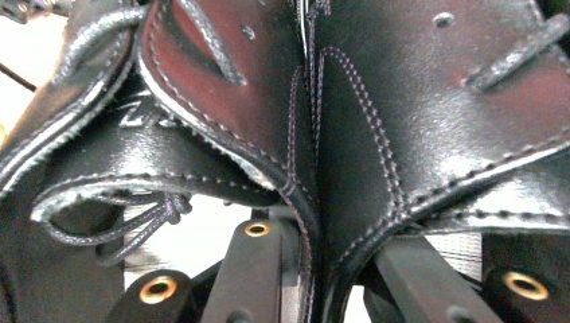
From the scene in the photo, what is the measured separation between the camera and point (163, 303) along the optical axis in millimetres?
55

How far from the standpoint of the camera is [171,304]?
54 mm

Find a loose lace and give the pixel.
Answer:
(135, 222)

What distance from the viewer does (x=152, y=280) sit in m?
0.060

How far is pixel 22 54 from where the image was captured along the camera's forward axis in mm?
431
